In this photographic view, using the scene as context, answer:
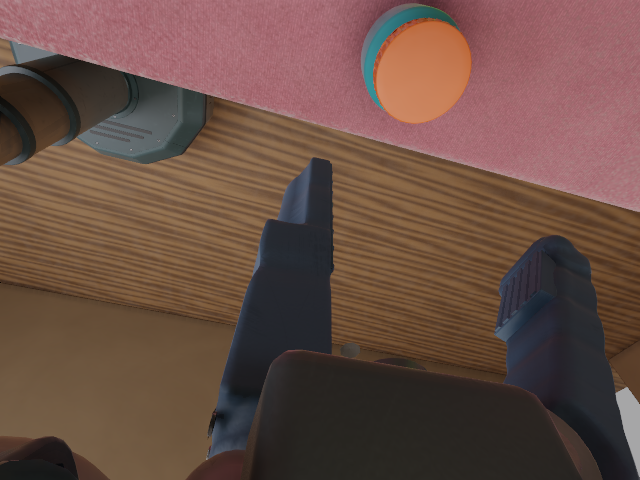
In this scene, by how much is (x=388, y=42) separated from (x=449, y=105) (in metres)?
0.069

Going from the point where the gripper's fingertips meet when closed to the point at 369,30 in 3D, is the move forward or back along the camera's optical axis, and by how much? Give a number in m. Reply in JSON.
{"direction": "forward", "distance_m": 0.145}

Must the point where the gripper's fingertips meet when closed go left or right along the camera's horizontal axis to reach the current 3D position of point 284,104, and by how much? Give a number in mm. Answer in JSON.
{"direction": "left", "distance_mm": 41}

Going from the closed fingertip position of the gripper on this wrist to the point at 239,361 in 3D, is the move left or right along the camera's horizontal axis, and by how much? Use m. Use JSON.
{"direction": "left", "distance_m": 0.017}

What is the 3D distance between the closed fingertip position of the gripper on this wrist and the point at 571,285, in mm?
102

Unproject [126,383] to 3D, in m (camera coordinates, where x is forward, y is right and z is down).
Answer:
(1.491, -0.909, 0.674)

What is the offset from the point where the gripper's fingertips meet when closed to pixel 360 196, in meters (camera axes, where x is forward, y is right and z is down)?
(1.142, 0.162, -0.155)

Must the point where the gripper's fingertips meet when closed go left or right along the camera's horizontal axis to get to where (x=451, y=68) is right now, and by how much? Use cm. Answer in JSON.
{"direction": "right", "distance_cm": 9.6}

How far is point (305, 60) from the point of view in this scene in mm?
319

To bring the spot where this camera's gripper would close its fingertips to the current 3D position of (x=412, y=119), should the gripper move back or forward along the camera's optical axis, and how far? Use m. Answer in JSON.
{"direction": "forward", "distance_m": 0.113}

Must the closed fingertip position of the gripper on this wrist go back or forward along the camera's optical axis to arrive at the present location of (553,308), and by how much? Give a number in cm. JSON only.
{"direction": "back", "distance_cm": 4.5}

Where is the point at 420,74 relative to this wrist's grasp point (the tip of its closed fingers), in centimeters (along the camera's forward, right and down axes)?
(9.2, 7.4, -10.3)

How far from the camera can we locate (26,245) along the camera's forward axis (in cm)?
153.4

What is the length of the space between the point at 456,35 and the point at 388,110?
0.217 ft

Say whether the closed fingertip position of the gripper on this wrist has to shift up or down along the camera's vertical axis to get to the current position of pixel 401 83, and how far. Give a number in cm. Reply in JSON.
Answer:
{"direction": "up", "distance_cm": 9.9}

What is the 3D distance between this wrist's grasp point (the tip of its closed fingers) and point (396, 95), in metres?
0.149

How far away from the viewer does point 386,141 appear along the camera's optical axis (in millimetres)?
373

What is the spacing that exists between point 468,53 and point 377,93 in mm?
69

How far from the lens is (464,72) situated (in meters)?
0.239

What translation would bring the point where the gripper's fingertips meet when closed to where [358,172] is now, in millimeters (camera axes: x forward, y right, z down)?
(1075, 146, -238)
